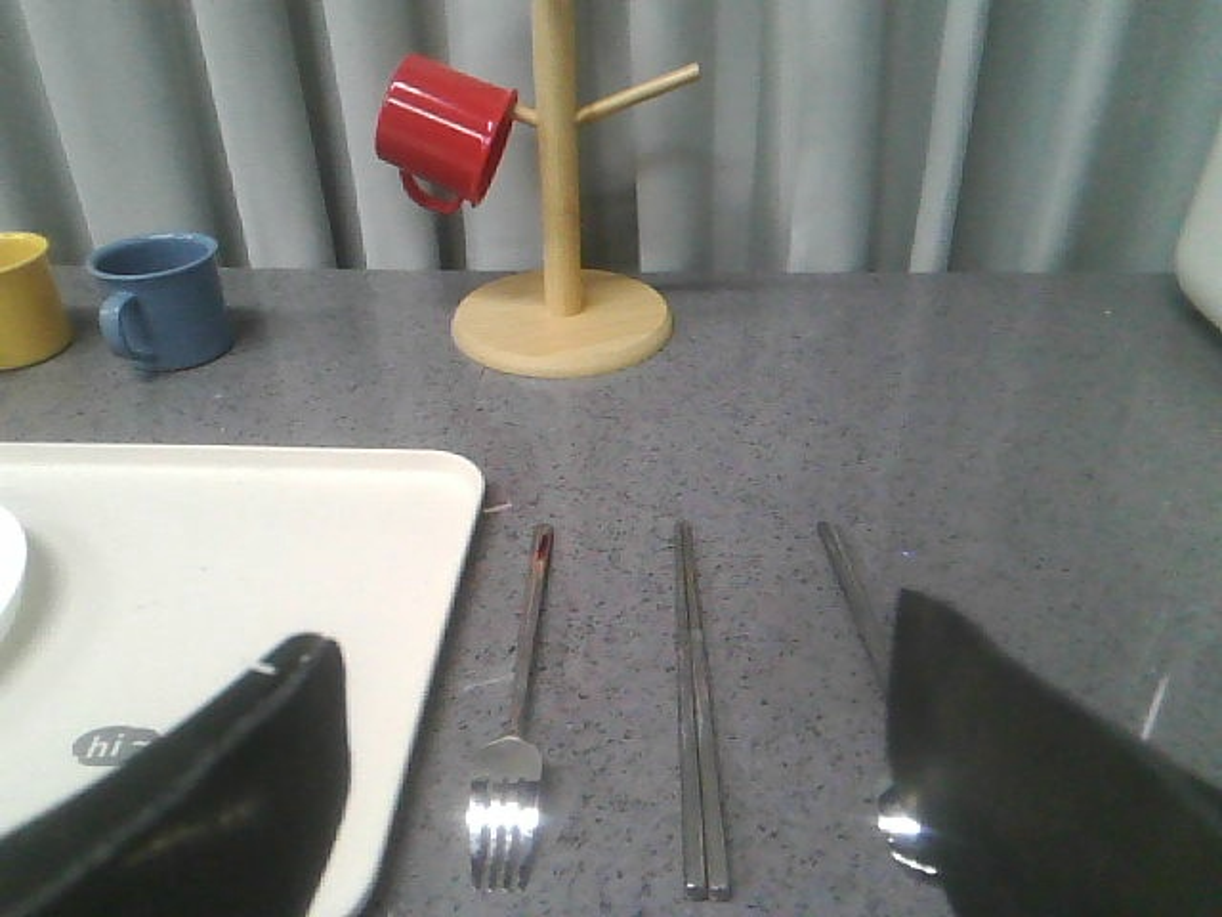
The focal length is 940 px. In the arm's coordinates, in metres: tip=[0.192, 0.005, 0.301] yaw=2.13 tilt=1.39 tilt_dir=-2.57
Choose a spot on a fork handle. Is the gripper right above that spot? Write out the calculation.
Fork handle: pixel (541, 553)
Where the gripper would land: below the picture
Error right in the picture ≈ -0.048 m
Error up in the picture ≈ 0.262 m
Picture right, in the arm's axes = (cos(yaw), sin(yaw)) = (cos(2.13), sin(2.13)) = (-0.531, 0.848)
Picture up, in the arm's axes = (-sin(yaw), cos(yaw)) = (-0.848, -0.531)
Move = error right × picture right + error up × picture up = -0.048 × (-0.531, 0.848) + 0.262 × (-0.848, -0.531) = (-0.197, -0.180) m
New position = tip + move = (0.192, 0.005) + (-0.197, -0.180) = (-0.005, -0.175) m
Length of the move = √((-0.197)² + (-0.180)²) = 0.267 m
Lined up (within 0.02 m)? 0.267 ≥ 0.02, so no
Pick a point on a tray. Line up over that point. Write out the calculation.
Tray: pixel (180, 558)
Where the gripper would land: below the picture
Error right in the picture ≈ -0.214 m
Error up in the picture ≈ 0.261 m
Picture right, in the arm's axes = (cos(yaw), sin(yaw)) = (cos(2.13), sin(2.13)) = (-0.531, 0.848)
Picture up, in the arm's axes = (-sin(yaw), cos(yaw)) = (-0.848, -0.531)
Move = error right × picture right + error up × picture up = -0.214 × (-0.531, 0.848) + 0.261 × (-0.848, -0.531) = (-0.108, -0.320) m
New position = tip + move = (0.192, 0.005) + (-0.108, -0.320) = (0.084, -0.315) m
Length of the move = √((-0.108)² + (-0.320)²) = 0.338 m
Lined up to begin with (within 0.02 m)? 0.338 ≥ 0.02, so no
